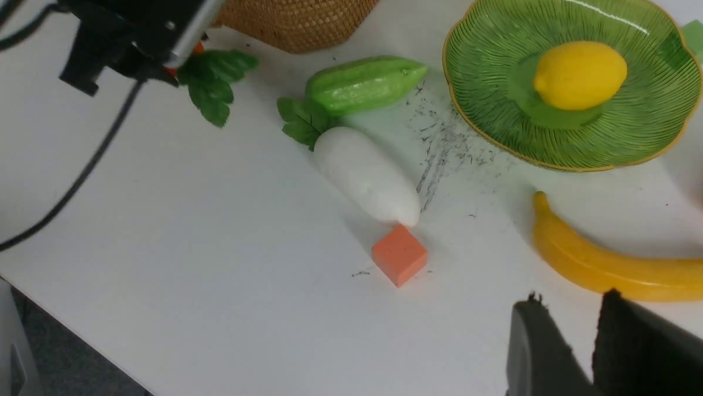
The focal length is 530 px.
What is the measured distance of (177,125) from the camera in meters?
0.58

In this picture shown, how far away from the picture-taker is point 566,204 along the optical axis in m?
0.51

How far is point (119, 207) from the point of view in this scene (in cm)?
54.2

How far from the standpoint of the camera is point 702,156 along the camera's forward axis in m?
0.52

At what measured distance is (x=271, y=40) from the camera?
0.61 m

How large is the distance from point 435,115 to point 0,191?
461 mm

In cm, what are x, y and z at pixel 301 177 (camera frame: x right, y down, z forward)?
(-5.1, -2.1, 54.1)

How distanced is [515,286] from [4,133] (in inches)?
22.26

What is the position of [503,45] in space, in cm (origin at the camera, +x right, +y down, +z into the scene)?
(16.8, -16.9, 59.3)

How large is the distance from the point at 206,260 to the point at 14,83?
344 mm

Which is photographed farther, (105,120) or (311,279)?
(105,120)

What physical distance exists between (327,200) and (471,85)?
0.651ft

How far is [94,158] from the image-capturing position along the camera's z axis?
0.57 m

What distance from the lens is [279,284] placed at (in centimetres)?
48.9

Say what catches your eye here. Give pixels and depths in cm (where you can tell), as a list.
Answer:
- banana (621, 269): 43.8 cm
- black cable (70, 194)

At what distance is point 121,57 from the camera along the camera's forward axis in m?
0.41

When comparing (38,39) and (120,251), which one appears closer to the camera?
(120,251)
